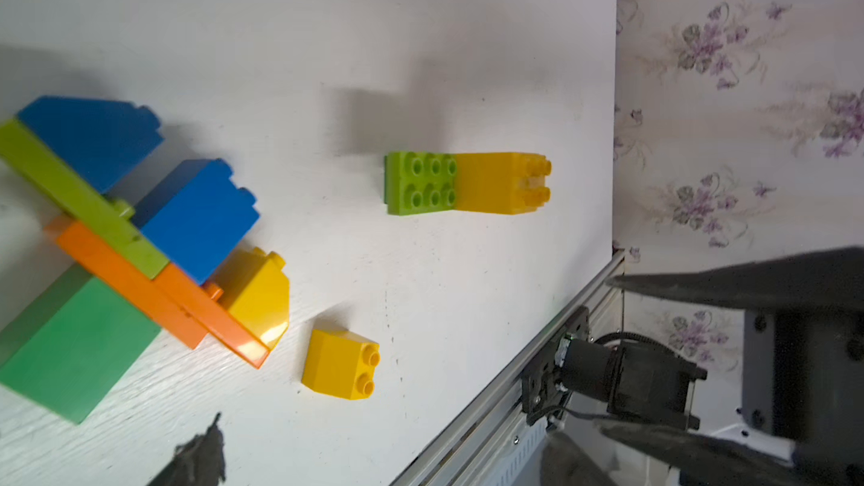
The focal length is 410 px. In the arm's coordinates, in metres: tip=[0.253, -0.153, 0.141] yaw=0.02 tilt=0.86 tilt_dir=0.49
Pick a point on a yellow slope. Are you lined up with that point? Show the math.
Yellow slope: at (257, 298)
Spot straight below the gripper: (201, 334)
Offset right in the image ≈ 0.026 m
Offset up in the image ≈ 0.008 m
Image right, in the arm's axes = (cos(yaw), sin(yaw)) = (cos(0.02), sin(0.02)) = (1.000, 0.020)
Image up, in the arm's axes = (-sin(yaw), cos(yaw)) = (-0.020, 1.000)
Move = offset right × image right + offset up × image up = 0.026 × (1.000, 0.020) + 0.008 × (-0.020, 1.000) = (0.026, 0.009) m
Goal = tip + move = (0.253, -0.153) + (0.026, 0.009) = (0.279, -0.144) m
Length of the move = √(0.026² + 0.009²) = 0.028 m
Lined up (within 0.02 m)? 0.028 ≥ 0.02, so no
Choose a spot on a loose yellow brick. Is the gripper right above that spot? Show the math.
Loose yellow brick: at (341, 363)
Spot straight below the gripper: (201, 334)
Offset right in the image ≈ 0.084 m
Offset up in the image ≈ -0.043 m
Image right, in the arm's axes = (cos(yaw), sin(yaw)) = (cos(0.02), sin(0.02)) = (1.000, 0.020)
Image up, in the arm's axes = (-sin(yaw), cos(yaw)) = (-0.020, 1.000)
Move = offset right × image right + offset up × image up = 0.084 × (1.000, 0.020) + (-0.043) × (-0.020, 1.000) = (0.085, -0.041) m
Goal = tip + move = (0.253, -0.153) + (0.085, -0.041) = (0.338, -0.194) m
Length of the move = √(0.085² + (-0.041)²) = 0.094 m
Lined up (within 0.02 m)? 0.094 ≥ 0.02, so no
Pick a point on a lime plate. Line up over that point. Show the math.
Lime plate: at (420, 180)
Spot straight below the gripper: (201, 334)
Offset right in the image ≈ 0.110 m
Offset up in the image ≈ 0.058 m
Image right, in the arm's axes = (cos(yaw), sin(yaw)) = (cos(0.02), sin(0.02)) = (1.000, 0.020)
Image up, in the arm's axes = (-sin(yaw), cos(yaw)) = (-0.020, 1.000)
Move = offset right × image right + offset up × image up = 0.110 × (1.000, 0.020) + 0.058 × (-0.020, 1.000) = (0.109, 0.060) m
Goal = tip + move = (0.253, -0.153) + (0.109, 0.060) = (0.362, -0.093) m
Length of the move = √(0.109² + 0.060²) = 0.124 m
Lined up already (within 0.02 m)? 0.124 ≥ 0.02, so no
